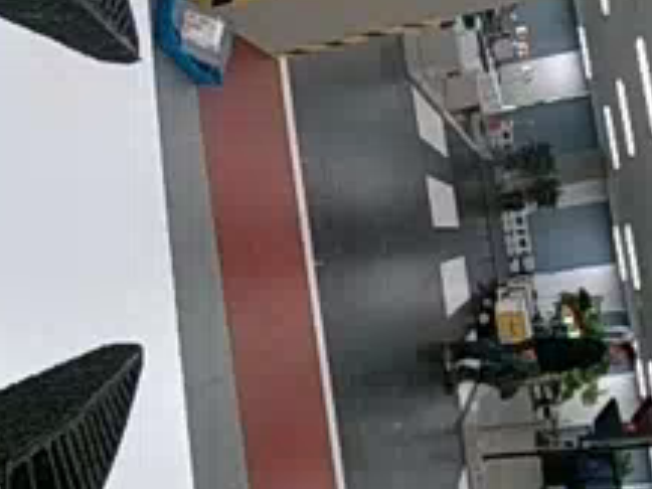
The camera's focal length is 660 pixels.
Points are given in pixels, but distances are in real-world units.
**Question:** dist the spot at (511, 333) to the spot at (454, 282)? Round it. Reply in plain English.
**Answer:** approx 1.6 m

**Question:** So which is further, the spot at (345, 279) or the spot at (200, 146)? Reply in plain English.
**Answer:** The spot at (345, 279), by depth.

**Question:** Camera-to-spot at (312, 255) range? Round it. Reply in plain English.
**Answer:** The spot at (312, 255) sits about 3.2 m away.

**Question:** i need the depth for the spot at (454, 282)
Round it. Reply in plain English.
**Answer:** I'd estimate 7.6 m.

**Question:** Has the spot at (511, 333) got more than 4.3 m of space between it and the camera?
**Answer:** yes

